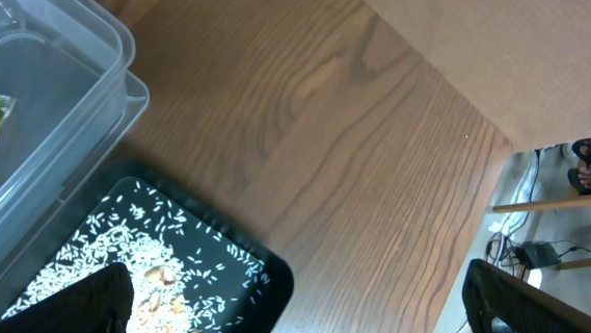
Q1. depth from camera for point (429, 296)
In metres, please. Roughly is fine.
A1. Approximately 0.39 metres.

Q2. Need to know the nearer one: point (97, 299) or point (499, 172).
A2. Point (97, 299).

Q3. Which one is deeper in the image, point (465, 79) or point (482, 2)?
A3. Point (465, 79).

Q4. Estimate how far point (545, 91) lies from point (482, 2) in the physical scene. In metres, please. Roughly is fine.
A4. Approximately 0.13 metres.

Q5. What's the z-distance of point (355, 156) from the camera in metres? Roughly is fine.
A5. Approximately 0.38 metres.

Q6. Looking at this photo, what's the depth of point (545, 91) in metres? Roughly is fine.
A6. Approximately 0.39 metres.

